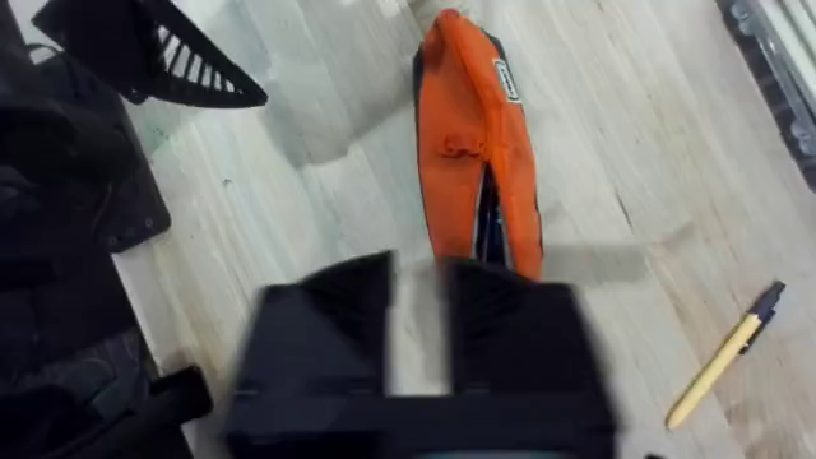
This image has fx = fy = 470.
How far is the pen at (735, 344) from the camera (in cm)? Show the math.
True size ~ 14.9 cm
Edges: (671, 428), (784, 282)
Size in pixels = sqrt((784 - 671)**2 + (428 - 282)**2) = 185 px
Depth = focal length * true size / size in pixels = 470 * 14.9 / 185 = 37.9 cm
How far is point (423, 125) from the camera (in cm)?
38.2
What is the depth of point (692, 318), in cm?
38.6
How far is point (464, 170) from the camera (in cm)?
33.7
